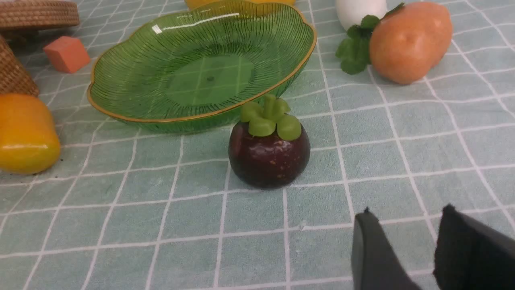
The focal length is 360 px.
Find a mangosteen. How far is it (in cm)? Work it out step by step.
Location: (268, 141)
Edges: (247, 102), (284, 185)
Span in pixels = √((284 − 247)² + (185 − 102)²) = 91 px
Physical span ≈ 6.7 cm
Depth = focal length × physical span / span in pixels = 360 × 6.7 / 91 = 26.5 cm
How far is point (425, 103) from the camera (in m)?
0.33
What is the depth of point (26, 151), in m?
0.32
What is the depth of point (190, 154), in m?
0.33
